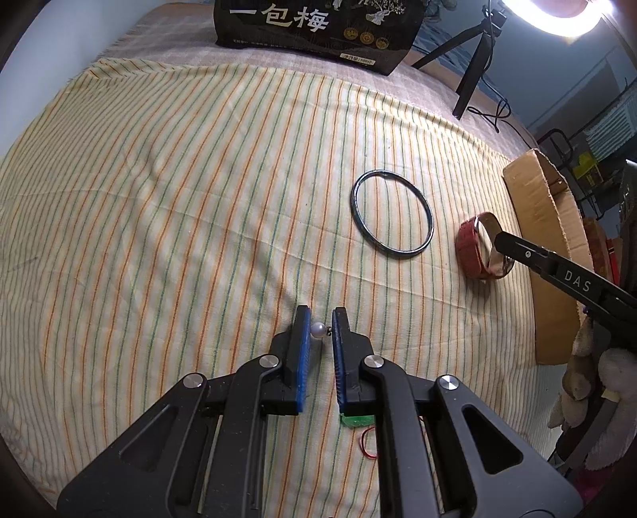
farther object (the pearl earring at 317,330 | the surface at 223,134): the surface at 223,134
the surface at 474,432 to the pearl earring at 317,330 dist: 9.2 centimetres
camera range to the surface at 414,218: 17.6 centimetres
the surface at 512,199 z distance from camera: 23.8 centimetres
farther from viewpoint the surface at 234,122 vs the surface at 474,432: the surface at 234,122
